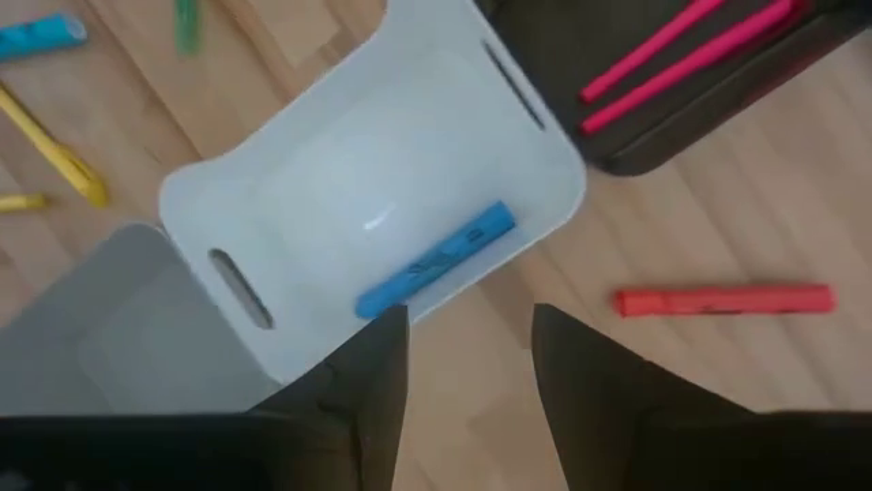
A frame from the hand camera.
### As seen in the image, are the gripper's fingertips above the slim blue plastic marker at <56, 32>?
No

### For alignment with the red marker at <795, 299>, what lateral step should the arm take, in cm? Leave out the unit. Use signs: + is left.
-20.2

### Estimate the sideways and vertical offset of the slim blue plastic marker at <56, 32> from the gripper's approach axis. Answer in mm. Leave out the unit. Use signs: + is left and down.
(275, -90)

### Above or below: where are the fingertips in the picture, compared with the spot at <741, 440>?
Above

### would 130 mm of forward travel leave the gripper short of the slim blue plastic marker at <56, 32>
Yes

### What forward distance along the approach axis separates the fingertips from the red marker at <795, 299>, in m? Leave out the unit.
0.136

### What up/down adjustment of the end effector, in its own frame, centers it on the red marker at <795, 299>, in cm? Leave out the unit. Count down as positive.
6.3

